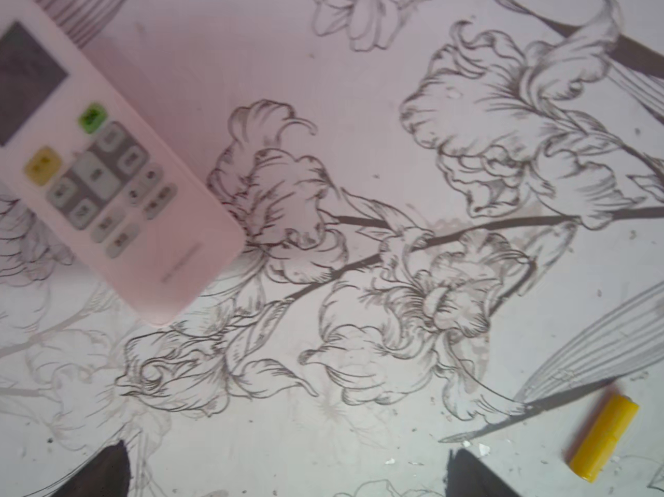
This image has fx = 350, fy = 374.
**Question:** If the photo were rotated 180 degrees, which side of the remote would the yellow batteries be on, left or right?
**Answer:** left

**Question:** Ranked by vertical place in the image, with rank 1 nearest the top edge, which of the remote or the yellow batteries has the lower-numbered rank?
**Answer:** the remote

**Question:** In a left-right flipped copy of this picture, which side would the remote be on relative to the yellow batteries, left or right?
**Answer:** right

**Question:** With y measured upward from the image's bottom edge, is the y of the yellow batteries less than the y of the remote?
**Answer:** yes

